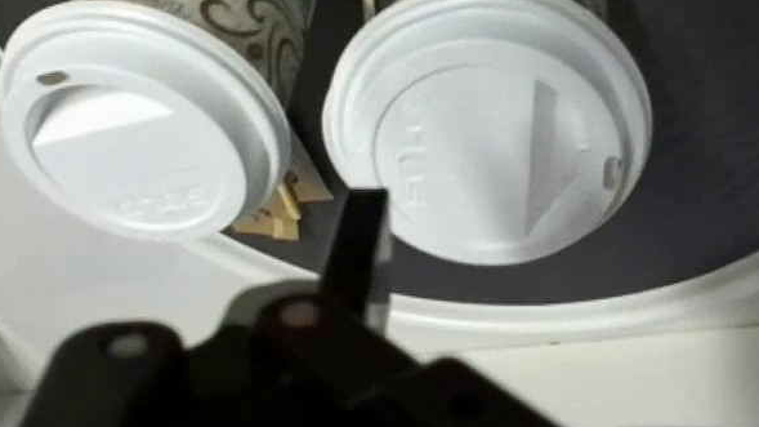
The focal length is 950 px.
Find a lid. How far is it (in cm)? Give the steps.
Location: (489, 106)
Opposite edges: (387, 10), (594, 227)
Size in the image = sqrt((594 - 387)**2 + (227 - 10)**2) = 300 px
True size ~ 8.4 cm
Distance = focal length * true size / size in the image = 950 * 8.4 / 300 = 26.6 cm
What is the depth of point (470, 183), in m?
0.263
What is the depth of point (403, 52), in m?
0.245
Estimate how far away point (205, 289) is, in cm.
60.4
